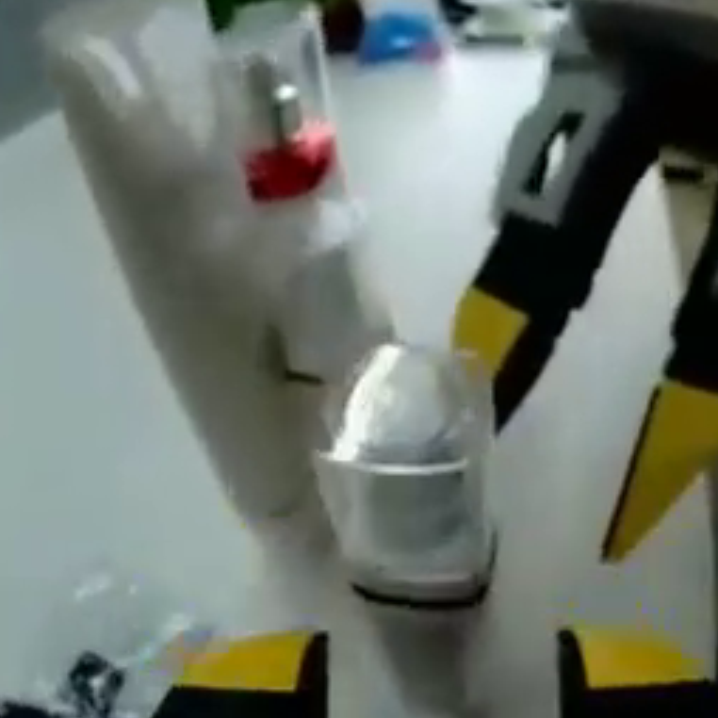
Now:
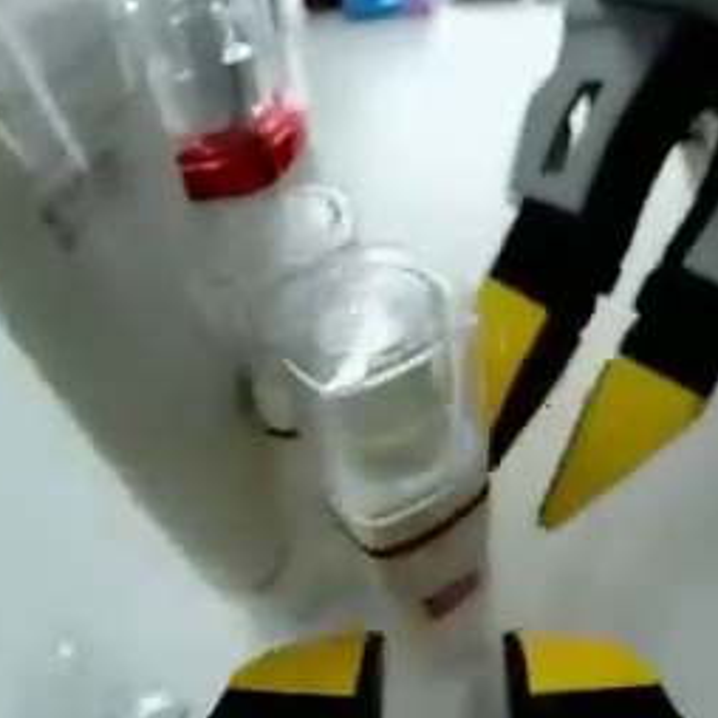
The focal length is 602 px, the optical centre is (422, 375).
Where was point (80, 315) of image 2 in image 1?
[179, 261]
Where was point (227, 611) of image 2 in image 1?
[249, 536]
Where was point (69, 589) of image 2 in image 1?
[107, 534]
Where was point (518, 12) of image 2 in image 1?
[522, 55]
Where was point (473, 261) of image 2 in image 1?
[461, 274]
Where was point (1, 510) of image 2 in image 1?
[45, 472]
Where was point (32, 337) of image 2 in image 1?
[143, 274]
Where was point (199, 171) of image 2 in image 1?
[250, 180]
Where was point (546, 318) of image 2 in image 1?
moved
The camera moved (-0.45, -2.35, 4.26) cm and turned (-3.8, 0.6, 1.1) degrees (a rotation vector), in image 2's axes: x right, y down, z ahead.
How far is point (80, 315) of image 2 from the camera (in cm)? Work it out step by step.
In image 1: (179, 261)
Lens distortion: too large to triangulate
Depth by eye ≈ 8.0 cm
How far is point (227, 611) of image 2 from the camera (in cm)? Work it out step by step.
In image 1: (249, 536)
Lens distortion: too large to triangulate
Depth by eye ≈ 17.6 cm
